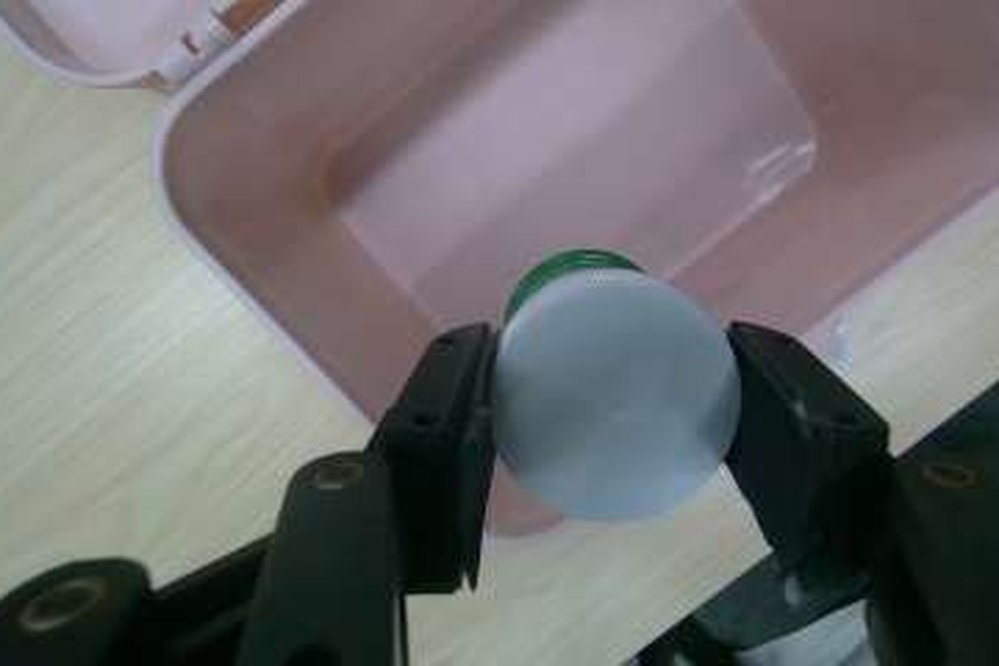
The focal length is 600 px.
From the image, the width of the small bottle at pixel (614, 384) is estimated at 3.9 cm.
